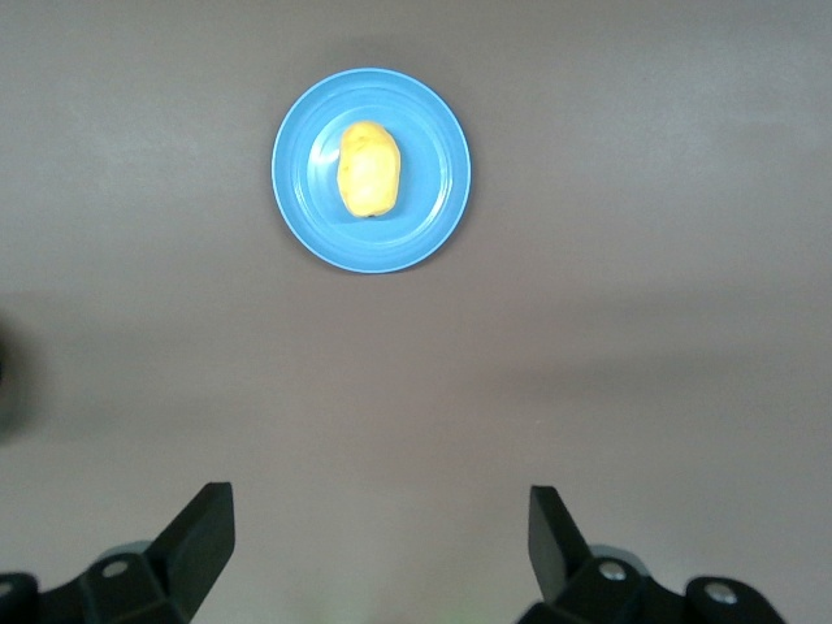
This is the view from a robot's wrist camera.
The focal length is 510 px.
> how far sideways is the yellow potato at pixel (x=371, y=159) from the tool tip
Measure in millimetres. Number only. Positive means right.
-31
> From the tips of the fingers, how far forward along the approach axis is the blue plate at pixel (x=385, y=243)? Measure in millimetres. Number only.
379
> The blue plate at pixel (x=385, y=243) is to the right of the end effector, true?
No.
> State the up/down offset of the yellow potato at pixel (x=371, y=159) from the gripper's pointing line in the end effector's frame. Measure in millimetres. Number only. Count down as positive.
-168
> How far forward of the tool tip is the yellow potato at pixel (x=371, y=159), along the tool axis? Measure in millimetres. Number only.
329
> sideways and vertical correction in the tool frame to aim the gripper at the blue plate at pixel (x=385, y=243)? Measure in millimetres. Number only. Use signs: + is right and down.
-21, -90
